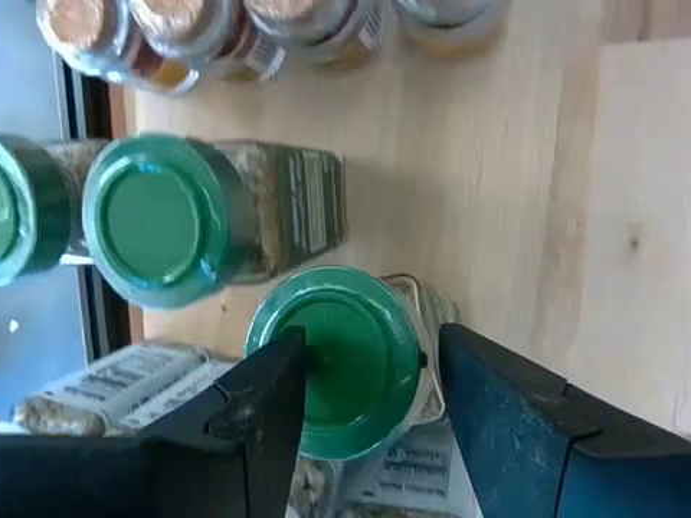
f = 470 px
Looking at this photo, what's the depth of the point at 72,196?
As far as I can tell, the point at 72,196 is 13.4 centimetres from the camera.

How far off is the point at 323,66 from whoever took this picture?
The distance from the camera to the point at 323,66 is 19.7 centimetres.

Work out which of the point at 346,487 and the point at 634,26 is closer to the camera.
In this photo, of the point at 346,487 and the point at 634,26, the one closer to the camera is the point at 346,487.

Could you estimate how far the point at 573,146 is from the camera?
The camera sees the point at 573,146 at a depth of 22.1 centimetres.

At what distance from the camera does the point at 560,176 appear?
Along the camera's viewing axis, the point at 560,176 is 22.4 centimetres out.

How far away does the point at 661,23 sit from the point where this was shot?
The distance from the camera to the point at 661,23 is 20.4 centimetres.

